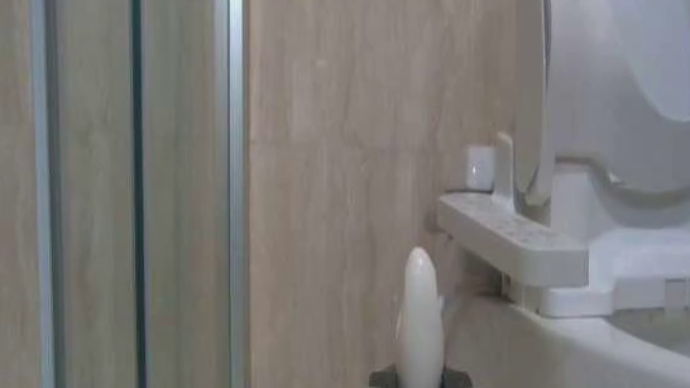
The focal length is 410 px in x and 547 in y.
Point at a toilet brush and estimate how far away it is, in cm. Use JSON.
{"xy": [420, 339], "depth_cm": 18.2}
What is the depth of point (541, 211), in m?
0.54
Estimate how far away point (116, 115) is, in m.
0.35
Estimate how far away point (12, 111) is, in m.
0.69
